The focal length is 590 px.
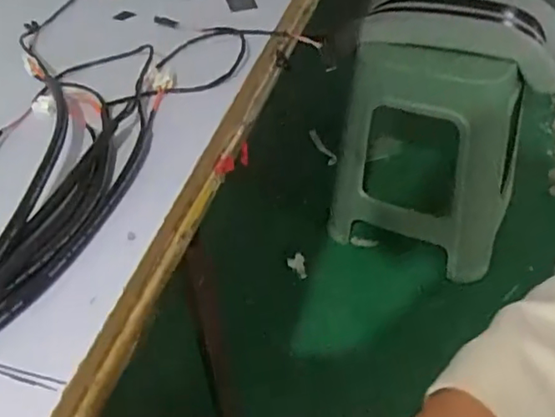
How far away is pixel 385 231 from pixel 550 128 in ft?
2.278

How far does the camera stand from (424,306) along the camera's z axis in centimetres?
138.8

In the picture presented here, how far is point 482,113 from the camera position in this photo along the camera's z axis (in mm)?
1076

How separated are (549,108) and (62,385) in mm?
1687

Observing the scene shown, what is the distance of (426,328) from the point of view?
139.8cm

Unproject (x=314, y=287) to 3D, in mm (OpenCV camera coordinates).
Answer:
(84, 181, 1410)

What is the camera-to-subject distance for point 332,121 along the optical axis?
4.548 feet

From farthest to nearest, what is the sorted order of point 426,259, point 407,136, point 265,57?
point 426,259 > point 407,136 > point 265,57

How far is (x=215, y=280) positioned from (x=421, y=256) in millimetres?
469

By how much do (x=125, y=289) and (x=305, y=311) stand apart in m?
1.131

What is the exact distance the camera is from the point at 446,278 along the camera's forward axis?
4.538 ft

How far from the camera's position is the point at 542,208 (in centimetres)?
144.5

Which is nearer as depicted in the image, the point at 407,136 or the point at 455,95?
the point at 455,95

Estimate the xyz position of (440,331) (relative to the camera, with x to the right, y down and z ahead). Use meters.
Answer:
(0.364, 0.274, 1.390)

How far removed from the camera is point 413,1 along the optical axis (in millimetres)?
1165

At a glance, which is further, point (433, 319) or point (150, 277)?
point (433, 319)

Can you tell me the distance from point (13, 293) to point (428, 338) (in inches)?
47.69

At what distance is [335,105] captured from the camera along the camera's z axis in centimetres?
135.5

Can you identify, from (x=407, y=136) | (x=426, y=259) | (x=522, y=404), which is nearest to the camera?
(x=522, y=404)

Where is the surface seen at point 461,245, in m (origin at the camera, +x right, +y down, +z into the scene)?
(0.380, 0.074, 1.276)

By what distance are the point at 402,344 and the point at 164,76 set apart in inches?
43.53

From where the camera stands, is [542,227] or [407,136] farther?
[542,227]

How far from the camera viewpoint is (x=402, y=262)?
54.84 inches
